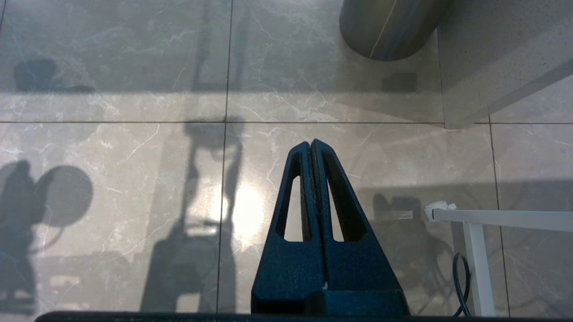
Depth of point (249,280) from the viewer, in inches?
23.9 inches

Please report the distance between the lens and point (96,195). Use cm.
65.0 centimeters

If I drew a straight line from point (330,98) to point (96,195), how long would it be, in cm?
57.6 centimeters

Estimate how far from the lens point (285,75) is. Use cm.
67.3 centimeters

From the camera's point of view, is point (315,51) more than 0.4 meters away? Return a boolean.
True

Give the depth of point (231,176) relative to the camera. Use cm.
64.3 centimeters

